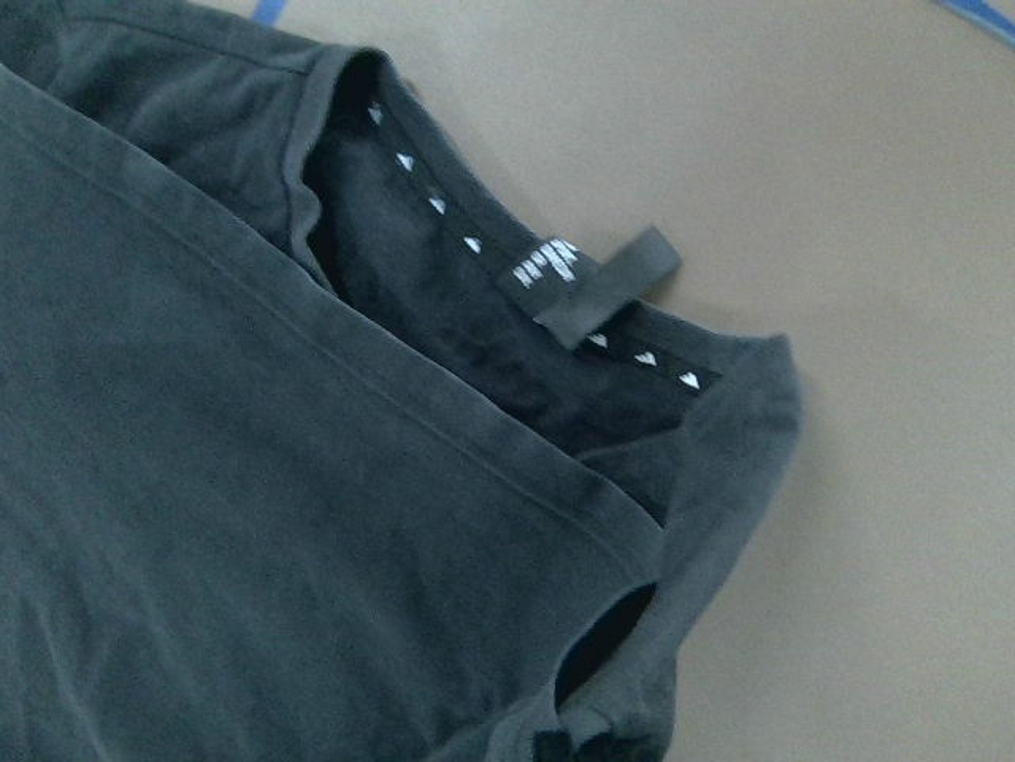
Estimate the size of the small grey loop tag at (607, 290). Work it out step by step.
Actual size ≈ 5.4 cm
Edges: (552, 334), (668, 243)
Size in the image = sqrt((668 - 552)^2 + (334 - 243)^2) = 147 px
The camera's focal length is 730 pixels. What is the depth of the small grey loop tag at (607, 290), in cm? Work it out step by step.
Depth = focal length * actual size / size in the image = 730 * 5.4 / 147 = 26.8 cm
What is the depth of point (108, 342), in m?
0.284
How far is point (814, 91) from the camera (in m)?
0.252
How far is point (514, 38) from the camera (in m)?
0.269
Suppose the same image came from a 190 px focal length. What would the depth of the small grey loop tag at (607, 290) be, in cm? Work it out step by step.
Depth = focal length * actual size / size in the image = 190 * 5.4 / 147 = 7.0 cm
